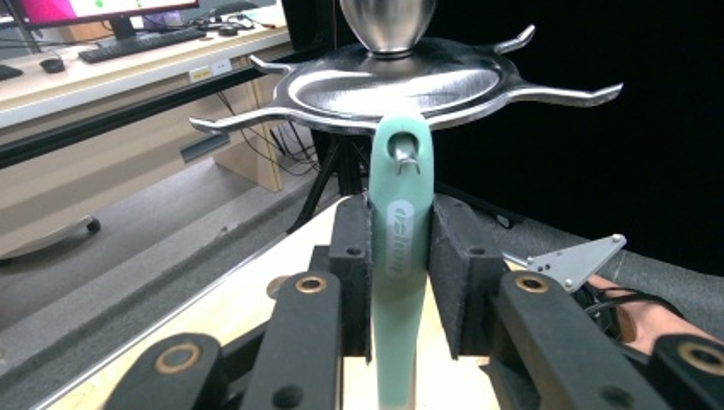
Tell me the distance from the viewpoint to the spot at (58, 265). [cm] 157.0
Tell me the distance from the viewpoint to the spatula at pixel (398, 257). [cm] 10.3
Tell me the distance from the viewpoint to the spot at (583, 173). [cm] 128.7
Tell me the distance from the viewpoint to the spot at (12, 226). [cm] 112.9
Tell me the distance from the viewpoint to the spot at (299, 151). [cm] 219.4
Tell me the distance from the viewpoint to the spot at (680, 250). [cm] 123.2
